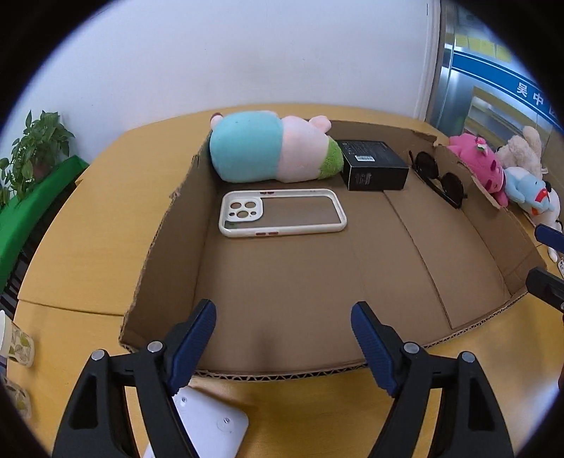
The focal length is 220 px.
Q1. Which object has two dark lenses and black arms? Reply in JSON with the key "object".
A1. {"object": "sunglasses"}

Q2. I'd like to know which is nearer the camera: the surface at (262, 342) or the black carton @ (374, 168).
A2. The surface at (262, 342)

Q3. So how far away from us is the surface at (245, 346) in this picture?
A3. Around 161 mm

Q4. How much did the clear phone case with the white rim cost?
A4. Can't tell from the photo.

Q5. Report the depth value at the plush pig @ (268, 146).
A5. Around 239 mm

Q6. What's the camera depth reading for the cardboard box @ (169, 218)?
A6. Around 151 mm

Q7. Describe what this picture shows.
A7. An open cardboard box on a wooden table holds a plush toy, a phone case, a small black box and sunglasses, with more soft toys to the right and gripper fingers in the foreground.

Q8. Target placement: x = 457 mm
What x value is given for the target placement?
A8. The target placement's x value is 457 mm.

